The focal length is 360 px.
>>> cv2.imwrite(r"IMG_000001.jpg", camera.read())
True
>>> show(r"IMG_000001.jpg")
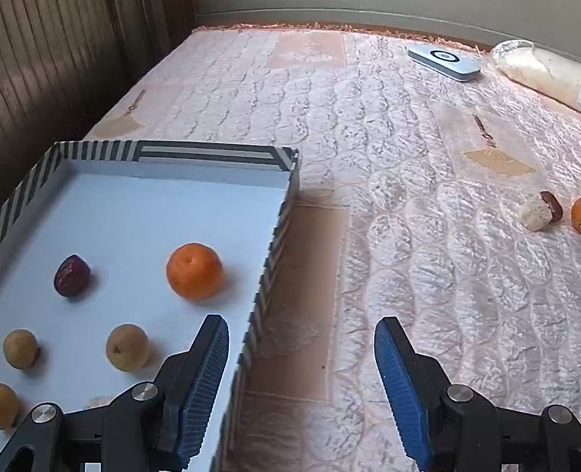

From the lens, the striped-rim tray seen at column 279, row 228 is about 19.1 cm away.
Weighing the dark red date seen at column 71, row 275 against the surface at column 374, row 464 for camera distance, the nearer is the surface at column 374, row 464.
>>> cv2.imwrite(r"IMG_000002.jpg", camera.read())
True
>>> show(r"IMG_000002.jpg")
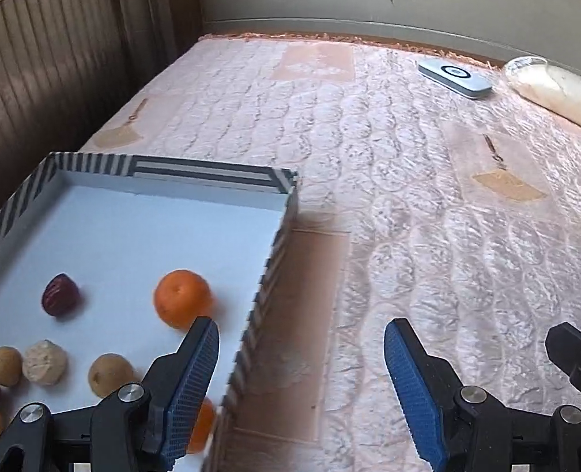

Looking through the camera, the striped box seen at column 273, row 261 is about 18.1 cm away.
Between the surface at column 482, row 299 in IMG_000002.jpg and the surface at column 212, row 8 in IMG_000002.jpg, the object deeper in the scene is the surface at column 212, row 8 in IMG_000002.jpg.
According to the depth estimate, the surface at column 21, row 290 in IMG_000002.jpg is 20.2 cm from the camera.
